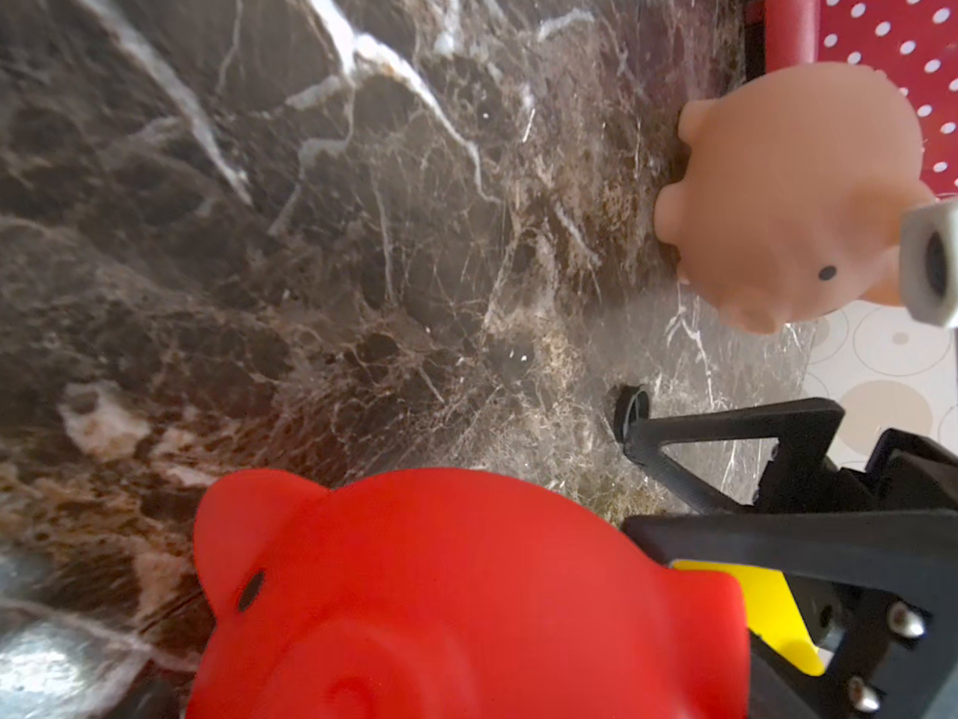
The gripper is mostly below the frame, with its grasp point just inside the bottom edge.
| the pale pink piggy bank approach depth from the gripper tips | 18.5 cm |
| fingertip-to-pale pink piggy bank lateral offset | right 15.5 cm |
